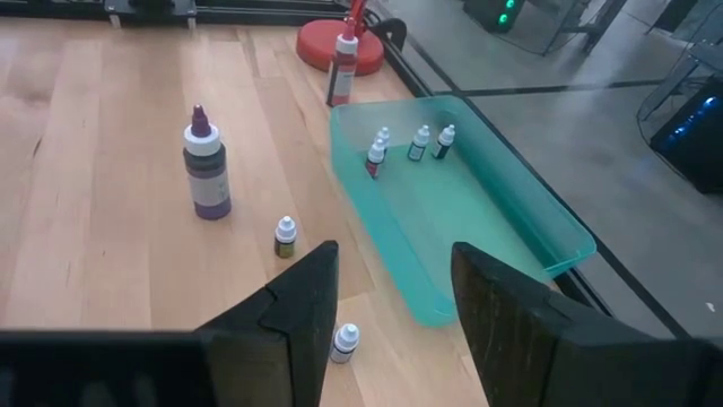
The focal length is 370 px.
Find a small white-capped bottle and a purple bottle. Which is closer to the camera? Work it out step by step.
Small white-capped bottle: pixel (420, 141), depth ≈ 45.7 cm
Purple bottle: pixel (205, 152), depth ≈ 30.2 cm
Depths: 30.2 < 45.7
Answer: purple bottle
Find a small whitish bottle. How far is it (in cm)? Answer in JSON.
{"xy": [345, 344], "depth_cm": 27.5}
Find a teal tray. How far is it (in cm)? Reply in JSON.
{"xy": [470, 198], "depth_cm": 45.3}
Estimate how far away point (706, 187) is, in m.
2.117
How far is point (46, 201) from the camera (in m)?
0.339
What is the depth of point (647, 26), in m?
3.770
